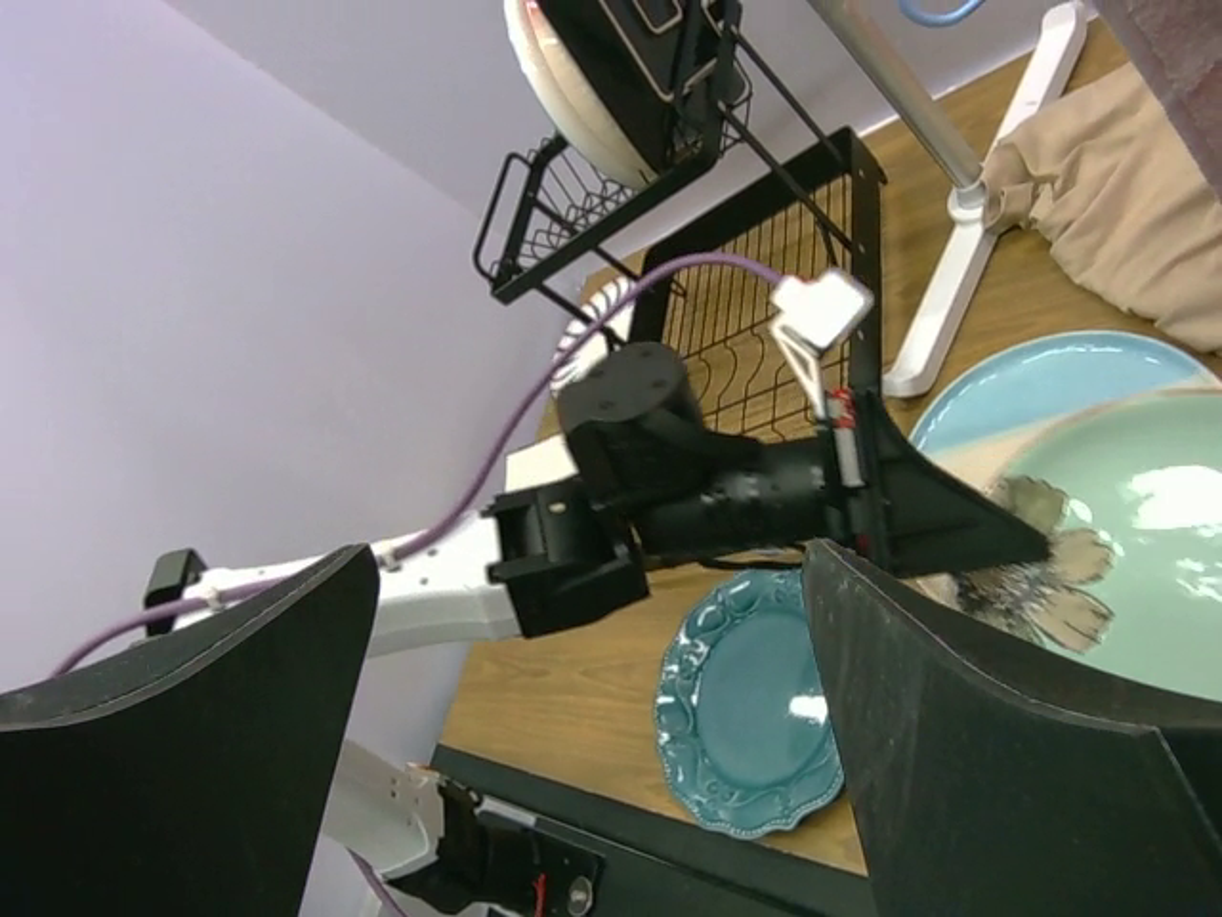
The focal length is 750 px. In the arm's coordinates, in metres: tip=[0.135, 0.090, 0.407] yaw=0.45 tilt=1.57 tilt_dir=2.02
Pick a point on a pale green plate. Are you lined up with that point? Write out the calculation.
Pale green plate: pixel (1121, 482)
Going straight down, the gripper lands at: (1193, 862)
Error right in the image: about 0.062 m (measured in the arm's xy plane; from this camera angle, the point appears left of the landing spot)
Error up in the image: about 0.139 m
Image right, in the arm's axes = (cos(yaw), sin(yaw)) = (cos(0.45), sin(0.45)) = (0.900, 0.435)
Image up, in the arm's axes = (-sin(yaw), cos(yaw)) = (-0.435, 0.900)
Move = error right * image right + error up * image up = 0.062 * (0.900, 0.435) + 0.139 * (-0.435, 0.900) = (-0.005, 0.152) m
New position = tip + move = (0.135, 0.090) + (-0.005, 0.152) = (0.130, 0.242) m
Length of the move = sqrt((-0.005)^2 + 0.152^2) = 0.152 m
Lined up (within 0.02 m)? 0.152 >= 0.02, so no
